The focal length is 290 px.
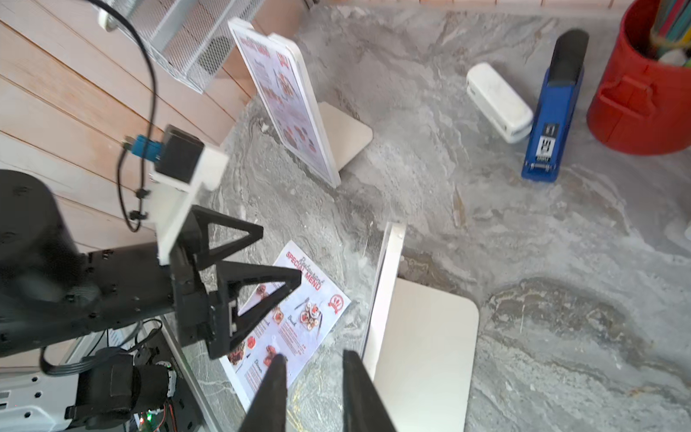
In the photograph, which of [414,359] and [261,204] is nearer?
[414,359]

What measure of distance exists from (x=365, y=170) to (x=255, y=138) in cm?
27.9

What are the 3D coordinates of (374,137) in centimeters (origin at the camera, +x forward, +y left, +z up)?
(47.7, -4.5, 12.0)

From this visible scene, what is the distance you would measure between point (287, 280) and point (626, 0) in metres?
0.531

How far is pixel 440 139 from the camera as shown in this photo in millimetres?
428

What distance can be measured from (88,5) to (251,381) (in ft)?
2.030

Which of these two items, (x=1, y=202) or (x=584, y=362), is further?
(x=584, y=362)

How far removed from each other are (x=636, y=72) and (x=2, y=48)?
30.55 inches

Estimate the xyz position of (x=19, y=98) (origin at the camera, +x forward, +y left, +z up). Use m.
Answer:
(0.414, 0.530, 0.178)

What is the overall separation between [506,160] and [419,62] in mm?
220

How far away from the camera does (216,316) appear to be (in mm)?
205

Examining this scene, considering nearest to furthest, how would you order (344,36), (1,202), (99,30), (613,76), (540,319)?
(1,202) → (613,76) → (540,319) → (99,30) → (344,36)

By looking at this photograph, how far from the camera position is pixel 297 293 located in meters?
0.436

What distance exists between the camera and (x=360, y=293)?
400 mm

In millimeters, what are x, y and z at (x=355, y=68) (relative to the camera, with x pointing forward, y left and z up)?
(548, -16, 263)

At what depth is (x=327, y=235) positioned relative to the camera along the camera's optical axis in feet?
1.480

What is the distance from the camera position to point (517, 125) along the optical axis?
35.4cm

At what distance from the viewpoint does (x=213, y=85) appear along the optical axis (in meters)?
0.602

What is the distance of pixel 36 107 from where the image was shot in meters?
0.432

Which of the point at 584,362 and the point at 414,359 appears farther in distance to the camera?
the point at 414,359

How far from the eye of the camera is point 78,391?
1.111ft

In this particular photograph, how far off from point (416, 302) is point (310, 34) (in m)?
0.582

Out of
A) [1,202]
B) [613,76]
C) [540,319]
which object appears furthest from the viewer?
[540,319]
